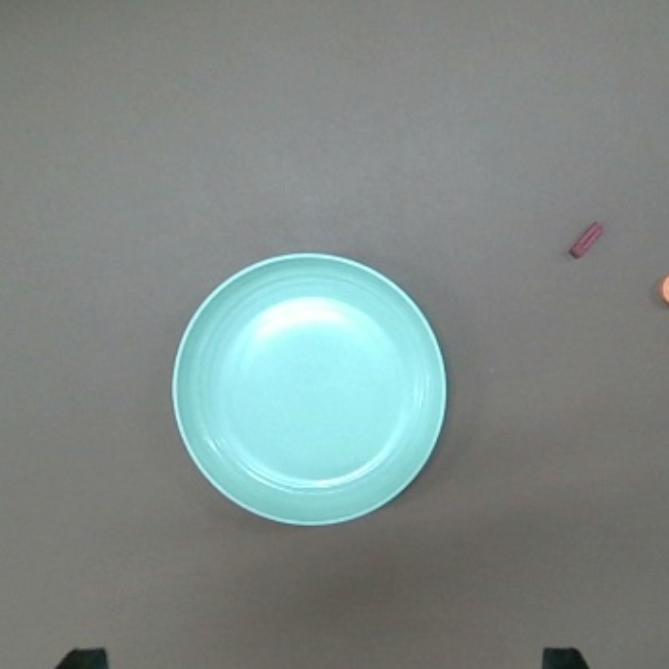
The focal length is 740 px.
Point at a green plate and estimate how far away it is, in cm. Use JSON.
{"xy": [307, 388], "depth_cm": 54.7}
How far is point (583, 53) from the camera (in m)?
0.529
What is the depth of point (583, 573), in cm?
57.0
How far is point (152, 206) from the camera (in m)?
0.539
